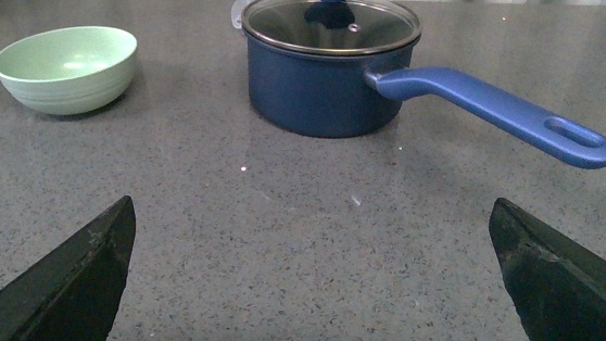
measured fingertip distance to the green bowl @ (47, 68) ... 439 mm
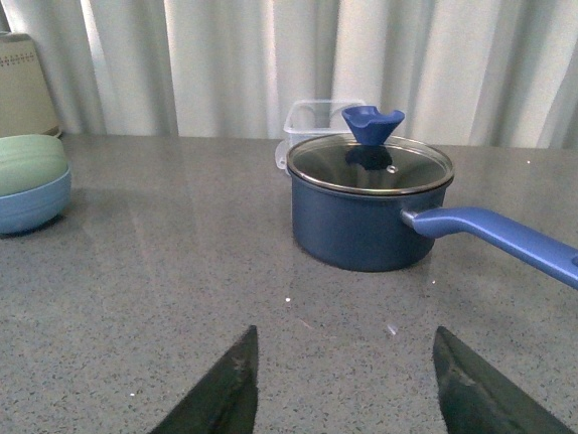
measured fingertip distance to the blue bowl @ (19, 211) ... 438 mm
